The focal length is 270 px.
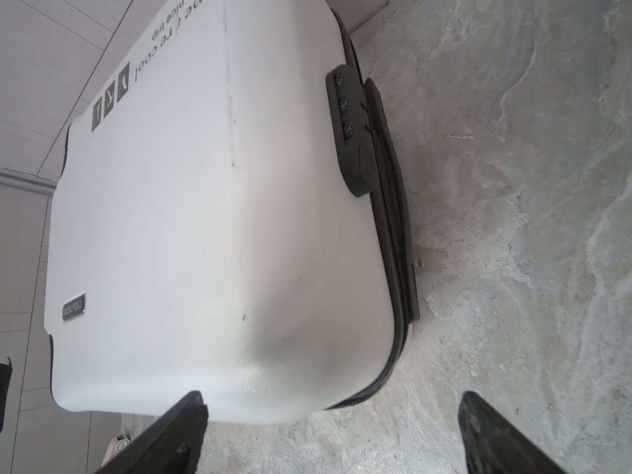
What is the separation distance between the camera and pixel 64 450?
617 mm

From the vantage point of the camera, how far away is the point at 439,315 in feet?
0.837

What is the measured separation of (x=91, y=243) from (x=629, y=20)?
470 millimetres

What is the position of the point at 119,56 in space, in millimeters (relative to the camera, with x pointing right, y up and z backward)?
(-297, 255, -435)

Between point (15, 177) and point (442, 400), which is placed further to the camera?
point (15, 177)

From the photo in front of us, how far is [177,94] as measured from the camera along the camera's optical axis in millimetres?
186

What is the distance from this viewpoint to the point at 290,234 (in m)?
0.128

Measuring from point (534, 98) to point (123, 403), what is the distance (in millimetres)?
405

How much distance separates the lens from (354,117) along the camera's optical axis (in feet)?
0.534

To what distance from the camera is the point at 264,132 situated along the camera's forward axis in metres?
0.142

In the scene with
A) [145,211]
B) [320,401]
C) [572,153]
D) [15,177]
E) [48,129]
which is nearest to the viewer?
[320,401]

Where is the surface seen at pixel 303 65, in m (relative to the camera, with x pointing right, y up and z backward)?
(-0.007, 0.090, -0.157)

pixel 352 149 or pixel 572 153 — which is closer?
pixel 352 149

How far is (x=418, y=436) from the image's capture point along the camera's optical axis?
0.810 ft

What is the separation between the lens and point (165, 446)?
0.069 m

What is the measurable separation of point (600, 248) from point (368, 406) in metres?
0.248

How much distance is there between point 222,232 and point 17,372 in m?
0.830

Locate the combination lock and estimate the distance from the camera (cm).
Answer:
[347,122], 16.0 cm
